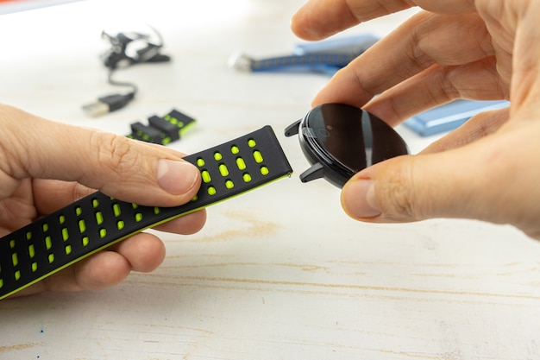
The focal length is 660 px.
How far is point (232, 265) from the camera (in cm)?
31.2
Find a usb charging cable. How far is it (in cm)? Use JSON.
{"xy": [124, 59], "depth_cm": 48.6}
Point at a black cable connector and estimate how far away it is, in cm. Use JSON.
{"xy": [108, 104], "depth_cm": 42.2}
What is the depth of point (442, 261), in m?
0.313
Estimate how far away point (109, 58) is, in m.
0.478
